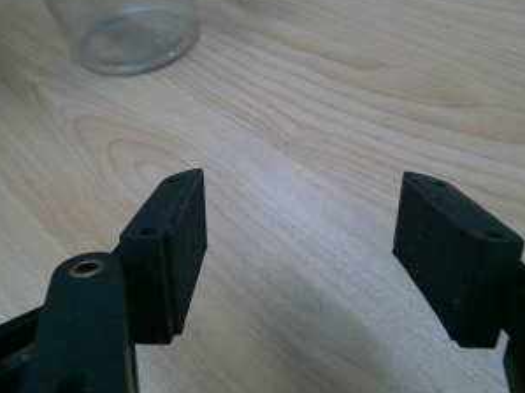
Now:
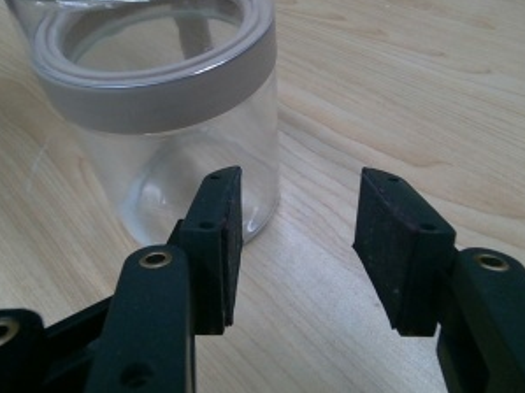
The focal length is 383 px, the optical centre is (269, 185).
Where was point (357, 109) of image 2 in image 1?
[307, 25]
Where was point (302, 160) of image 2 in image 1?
[251, 71]
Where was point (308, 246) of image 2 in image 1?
[252, 141]
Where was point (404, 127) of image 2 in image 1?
[352, 37]
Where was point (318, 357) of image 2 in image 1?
[257, 229]
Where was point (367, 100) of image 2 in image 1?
[318, 17]
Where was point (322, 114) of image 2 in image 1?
[272, 31]
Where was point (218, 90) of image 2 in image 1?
out of view
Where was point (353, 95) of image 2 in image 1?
[304, 13]
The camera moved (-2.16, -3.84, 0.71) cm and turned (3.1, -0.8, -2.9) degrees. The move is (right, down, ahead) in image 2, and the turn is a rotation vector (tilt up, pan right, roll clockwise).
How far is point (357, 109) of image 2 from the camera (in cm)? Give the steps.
Match in image 1: (307, 25)
Lens distortion: small
Corrected for the turn = (307, 25) rotated by (-3.1, 0.8, 2.9) degrees = (319, 51)
Parallax in y = 51 − 109 = -58 px
Pixels from centre = 51 − 185 = -134 px
Depth = (focal length × move down − pixels from centre × move ahead) / parallax = (383 × (-3.84) − (-134) × 0.71) / (-58) = (-1470.72 − (-95.14)) / (-58) = -1375.58 / (-58) = 23.7 cm
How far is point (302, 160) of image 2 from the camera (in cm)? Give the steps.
Match in image 1: (251, 71)
Lens distortion: small
Corrected for the turn = (251, 71) rotated by (-3.1, 0.8, 2.9) degrees = (262, 93)
Parallax in y = 93 − 160 = -67 px
Pixels from centre = 93 − 185 = -92 px
Depth = (focal length × move down − pixels from centre × move ahead) / parallax = (383 × (-3.84) − (-92) × 0.71) / (-67) = (-1470.72 − (-65.32)) / (-67) = -1405.4 / (-67) = 21.0 cm
